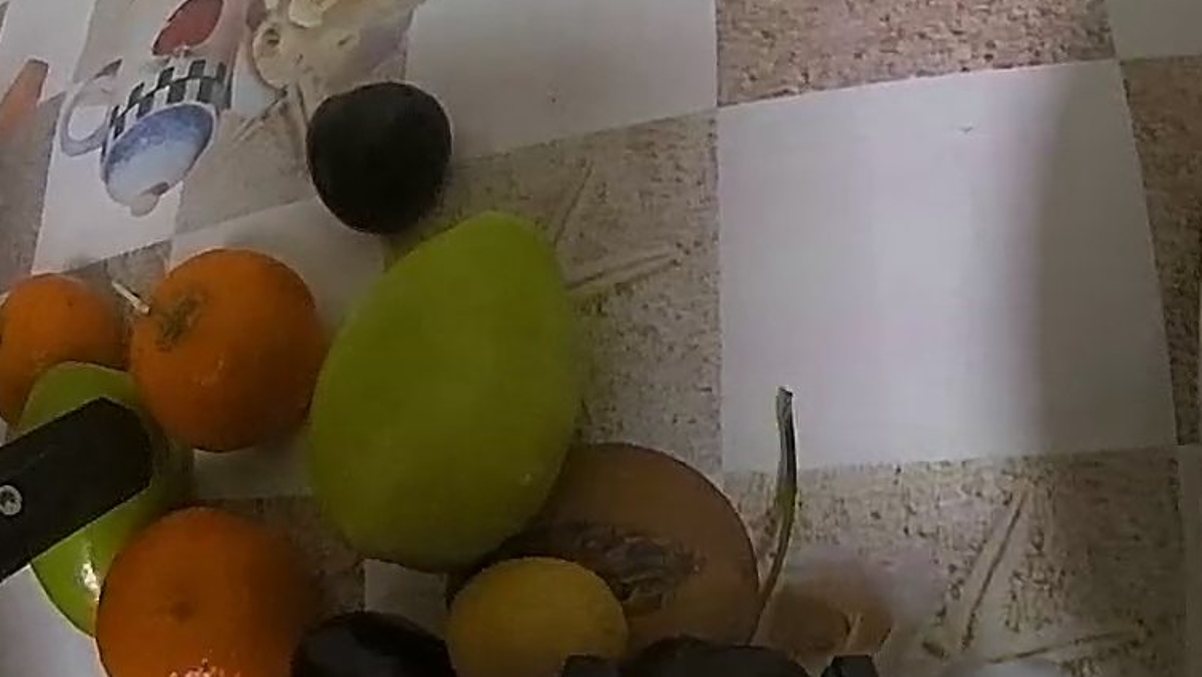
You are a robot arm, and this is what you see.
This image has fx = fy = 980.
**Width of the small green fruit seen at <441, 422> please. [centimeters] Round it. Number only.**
4

